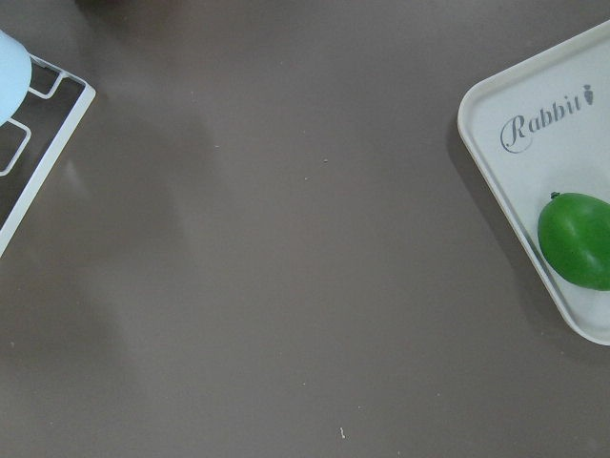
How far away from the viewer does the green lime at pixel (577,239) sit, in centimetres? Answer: 29.9 cm
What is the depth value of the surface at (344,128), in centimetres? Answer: 36.1 cm
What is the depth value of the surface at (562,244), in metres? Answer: 0.305 m
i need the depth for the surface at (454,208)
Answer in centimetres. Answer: 34.7 cm
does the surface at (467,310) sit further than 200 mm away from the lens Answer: Yes
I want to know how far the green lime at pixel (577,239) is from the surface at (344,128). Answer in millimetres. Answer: 187 mm
